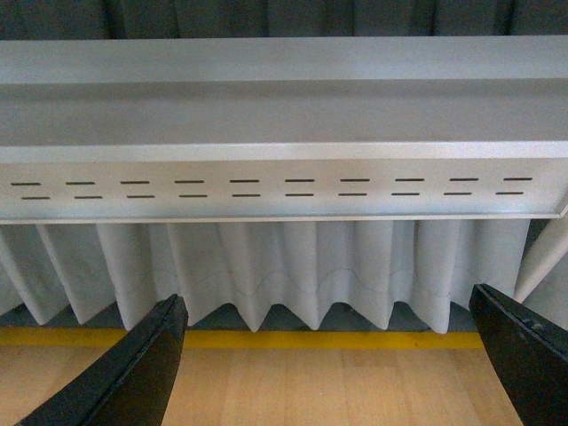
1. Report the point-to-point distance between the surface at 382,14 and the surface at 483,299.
About 55.8 centimeters.
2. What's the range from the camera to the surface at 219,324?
About 81.7 centimeters.
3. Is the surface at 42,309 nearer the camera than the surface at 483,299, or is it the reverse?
The surface at 483,299.
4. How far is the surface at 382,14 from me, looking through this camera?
About 53.4 centimeters.
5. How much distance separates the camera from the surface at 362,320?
About 80.9 centimeters.
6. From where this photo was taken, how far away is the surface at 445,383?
About 69.8 centimeters.
